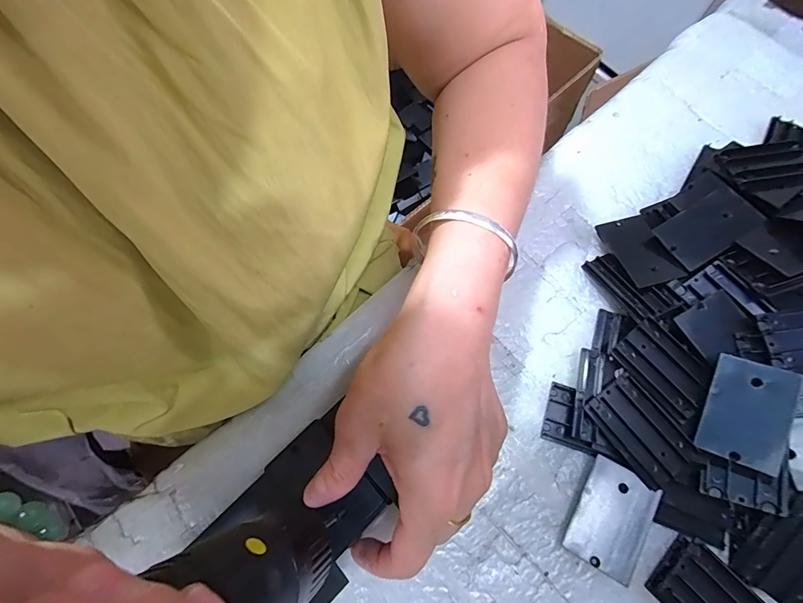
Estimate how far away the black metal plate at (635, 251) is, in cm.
26.8
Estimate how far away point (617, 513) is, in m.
0.21
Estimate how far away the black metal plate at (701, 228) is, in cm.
26.2
